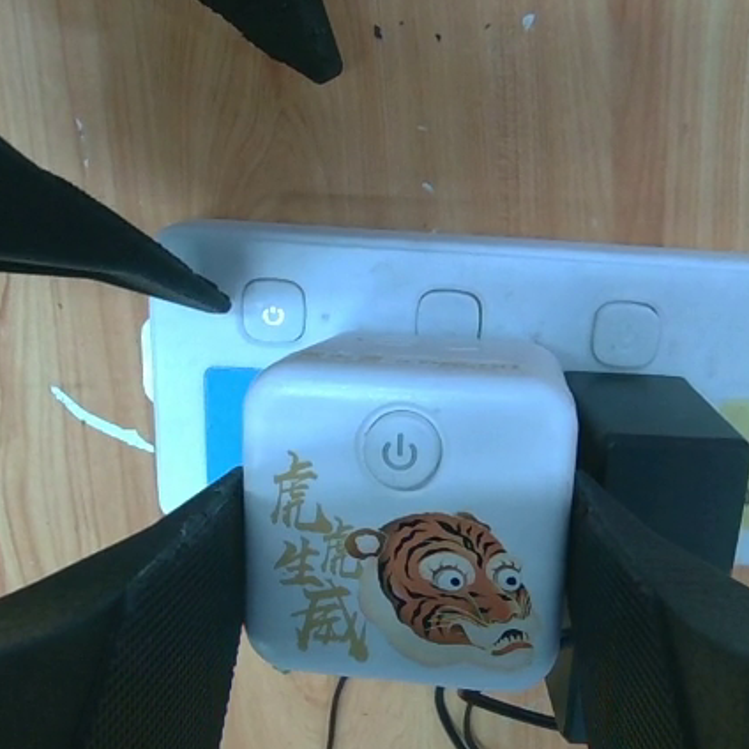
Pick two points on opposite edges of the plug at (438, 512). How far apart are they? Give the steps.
Actual span: about 5.4 cm
Opposite edges: (245, 502), (568, 519)
Span in the image = sqrt((568 - 245)^2 + (519 - 502)^2) = 323 px
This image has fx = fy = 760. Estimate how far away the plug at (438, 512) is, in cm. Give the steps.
Depth = focal length * actual span / span in the image = 760 * 5.4 / 323 = 12.7 cm
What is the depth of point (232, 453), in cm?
18.7
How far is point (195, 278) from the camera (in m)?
0.157
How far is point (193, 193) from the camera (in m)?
0.203
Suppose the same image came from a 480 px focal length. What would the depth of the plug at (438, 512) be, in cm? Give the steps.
Depth = focal length * actual span / span in the image = 480 * 5.4 / 323 = 8.0 cm
